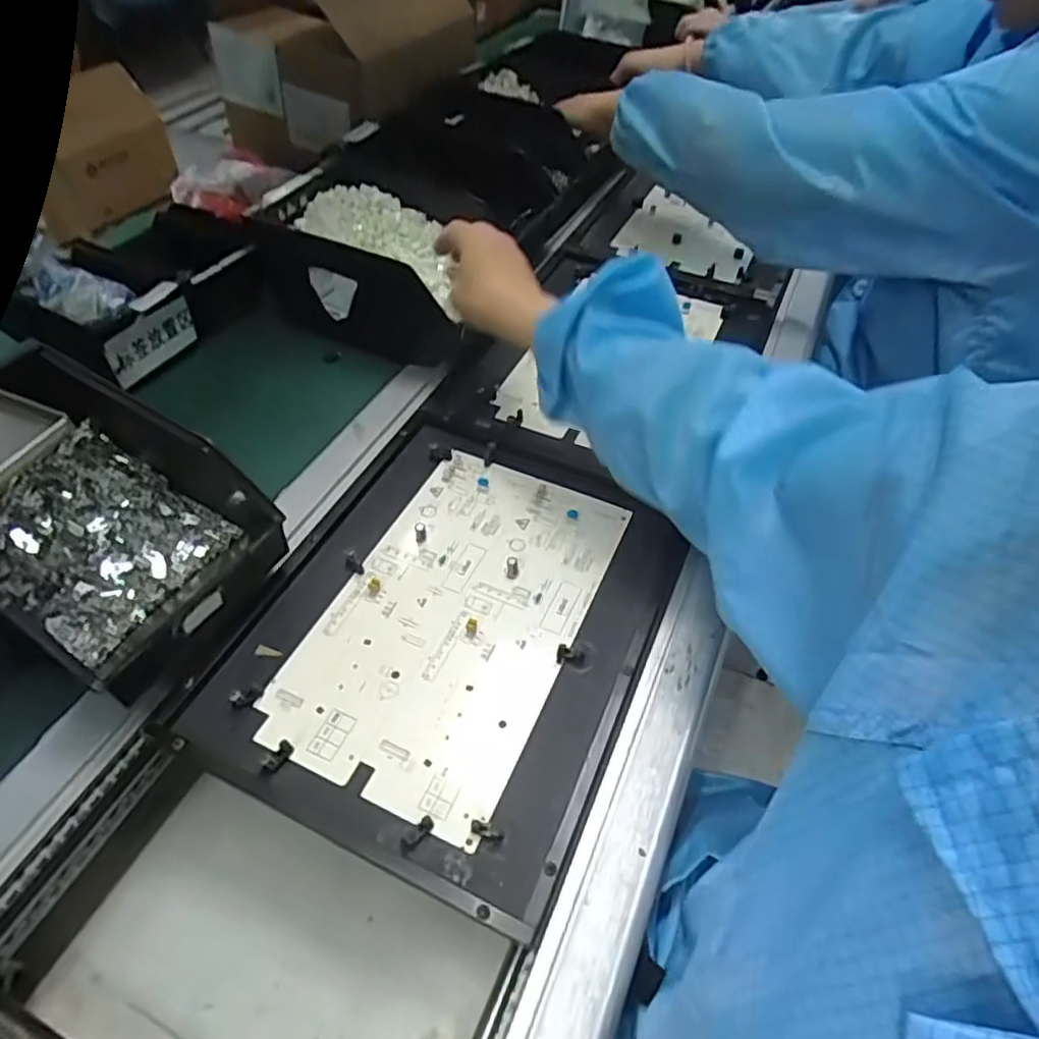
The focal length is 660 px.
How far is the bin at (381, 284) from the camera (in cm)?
65.2
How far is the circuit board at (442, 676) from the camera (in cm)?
49.4
